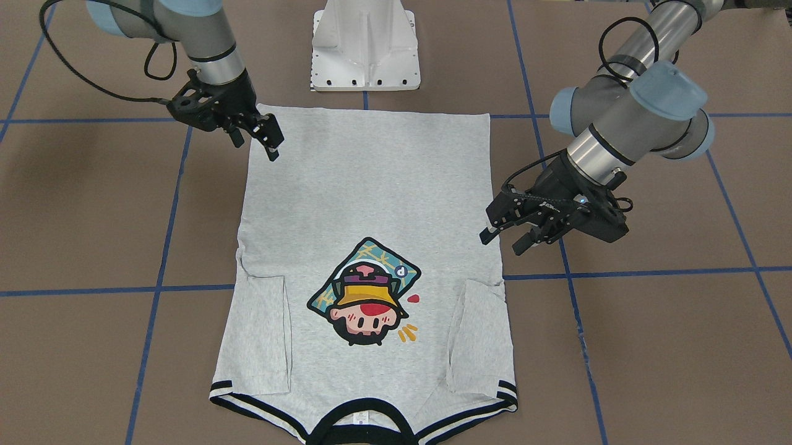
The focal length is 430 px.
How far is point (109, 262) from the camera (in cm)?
82.6
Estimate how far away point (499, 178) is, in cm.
95.0
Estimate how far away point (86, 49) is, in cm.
105.8
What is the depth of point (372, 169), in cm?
93.4
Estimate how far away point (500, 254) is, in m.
0.87
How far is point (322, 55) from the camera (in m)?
1.06
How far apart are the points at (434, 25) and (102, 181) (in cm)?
87.5
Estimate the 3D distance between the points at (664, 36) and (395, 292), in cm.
62.5
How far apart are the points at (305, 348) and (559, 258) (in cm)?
53.2
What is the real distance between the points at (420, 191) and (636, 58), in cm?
45.1
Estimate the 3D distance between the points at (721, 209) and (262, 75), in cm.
109.3
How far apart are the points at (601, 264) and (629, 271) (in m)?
0.06
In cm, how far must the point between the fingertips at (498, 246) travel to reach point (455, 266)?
17.8
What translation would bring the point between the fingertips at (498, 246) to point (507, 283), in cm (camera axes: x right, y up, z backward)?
5.3, -7.9, -15.3
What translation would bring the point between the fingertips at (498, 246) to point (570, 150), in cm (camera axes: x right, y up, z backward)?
6.7, 13.4, 11.8
